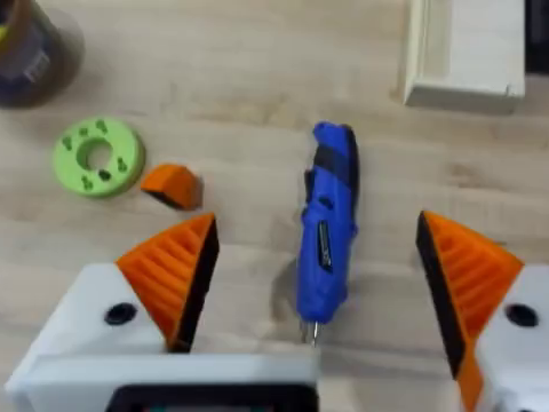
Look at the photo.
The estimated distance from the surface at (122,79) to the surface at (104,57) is 0.037 m.
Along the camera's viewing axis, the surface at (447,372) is 0.394 m out.
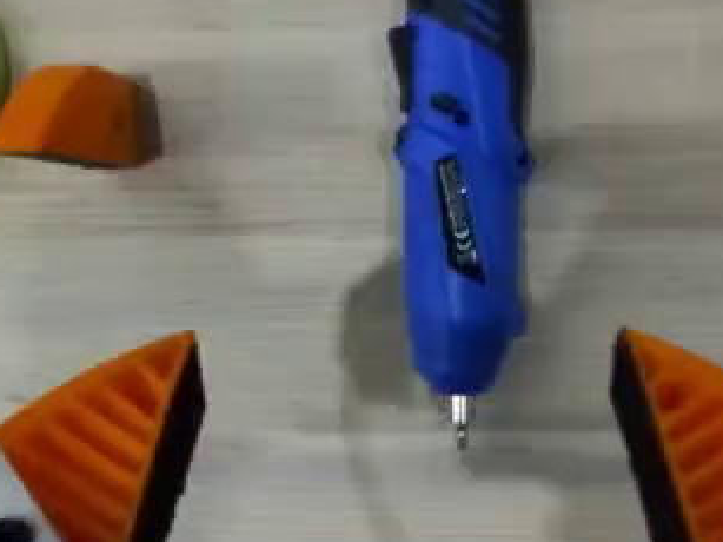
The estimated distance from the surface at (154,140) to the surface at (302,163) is 0.068 m.
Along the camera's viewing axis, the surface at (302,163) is 0.384 m out.
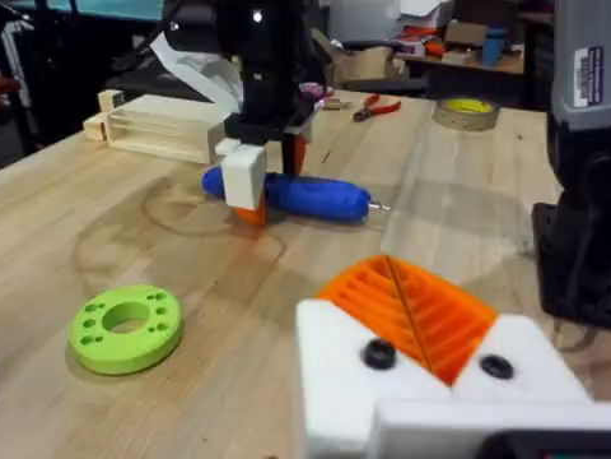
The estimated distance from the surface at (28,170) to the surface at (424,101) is 0.706 m.
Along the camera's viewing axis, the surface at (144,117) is 0.691 m out.
